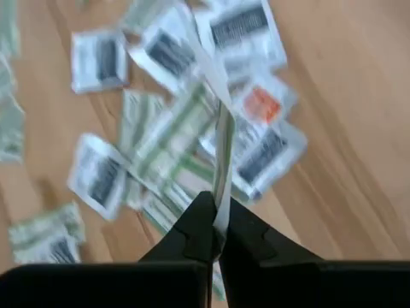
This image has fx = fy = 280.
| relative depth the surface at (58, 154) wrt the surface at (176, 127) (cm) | 3.3 |
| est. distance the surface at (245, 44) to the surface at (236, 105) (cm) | 4.1 |
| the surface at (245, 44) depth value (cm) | 18.3 |
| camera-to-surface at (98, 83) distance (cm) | 21.8 |
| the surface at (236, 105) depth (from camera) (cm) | 18.1 |
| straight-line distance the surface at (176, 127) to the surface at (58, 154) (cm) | 11.1 |
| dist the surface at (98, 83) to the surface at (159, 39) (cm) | 6.2 |
